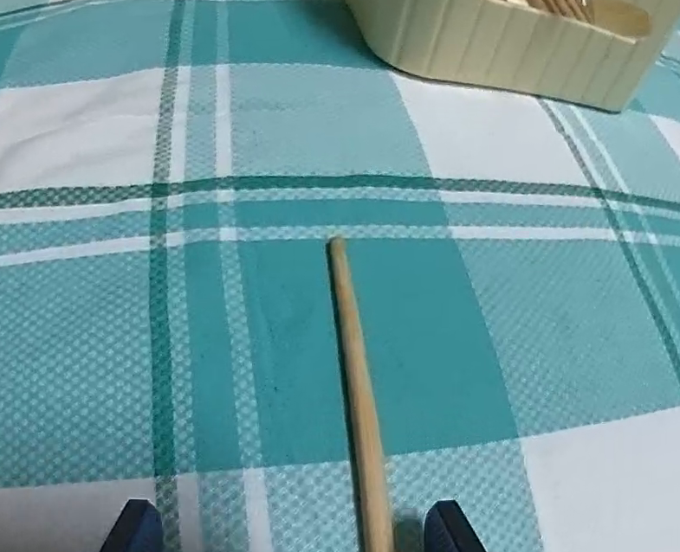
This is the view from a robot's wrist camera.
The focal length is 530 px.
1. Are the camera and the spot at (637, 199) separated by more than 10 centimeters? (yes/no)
yes
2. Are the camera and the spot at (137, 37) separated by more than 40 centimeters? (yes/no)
no
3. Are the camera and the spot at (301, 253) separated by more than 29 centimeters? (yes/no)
no
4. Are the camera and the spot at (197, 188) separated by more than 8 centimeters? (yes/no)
yes
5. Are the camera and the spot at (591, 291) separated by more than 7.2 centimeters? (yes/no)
yes
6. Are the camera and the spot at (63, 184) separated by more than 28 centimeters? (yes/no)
no
